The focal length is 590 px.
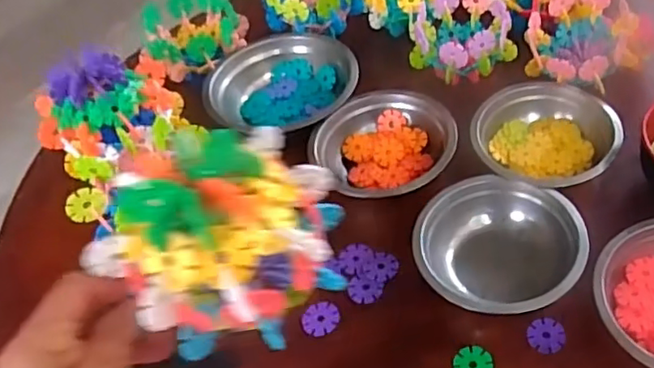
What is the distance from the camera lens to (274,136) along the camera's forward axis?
36.2 cm

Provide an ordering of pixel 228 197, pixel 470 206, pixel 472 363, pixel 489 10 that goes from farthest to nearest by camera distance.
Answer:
pixel 489 10 → pixel 470 206 → pixel 472 363 → pixel 228 197

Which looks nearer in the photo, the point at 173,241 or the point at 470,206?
the point at 173,241

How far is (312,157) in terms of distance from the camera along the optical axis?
0.596 metres

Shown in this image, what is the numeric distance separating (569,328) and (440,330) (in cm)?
10.9

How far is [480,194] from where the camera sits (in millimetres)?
497

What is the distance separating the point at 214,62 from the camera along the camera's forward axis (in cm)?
70.8

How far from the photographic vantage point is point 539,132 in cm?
58.4

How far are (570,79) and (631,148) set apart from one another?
9.9 centimetres

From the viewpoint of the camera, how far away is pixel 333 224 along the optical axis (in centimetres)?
37.8

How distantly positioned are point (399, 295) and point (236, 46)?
0.364 m

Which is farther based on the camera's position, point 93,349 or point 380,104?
point 380,104

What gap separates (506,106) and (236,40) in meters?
0.322

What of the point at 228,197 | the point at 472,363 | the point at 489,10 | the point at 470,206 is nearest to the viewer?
the point at 228,197

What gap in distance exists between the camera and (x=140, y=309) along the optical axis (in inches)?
11.95

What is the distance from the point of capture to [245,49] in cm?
70.5

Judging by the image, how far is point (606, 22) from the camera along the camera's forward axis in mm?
621

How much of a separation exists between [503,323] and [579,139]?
0.215 m

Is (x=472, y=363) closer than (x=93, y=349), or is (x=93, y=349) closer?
(x=93, y=349)

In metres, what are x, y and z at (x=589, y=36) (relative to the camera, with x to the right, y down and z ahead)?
(0.293, -0.165, 0.627)

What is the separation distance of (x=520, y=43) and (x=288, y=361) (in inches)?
16.57

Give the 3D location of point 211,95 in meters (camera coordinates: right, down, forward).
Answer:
(-0.116, -0.093, 0.679)

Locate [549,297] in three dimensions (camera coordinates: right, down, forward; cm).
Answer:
(18.0, 9.1, 44.8)
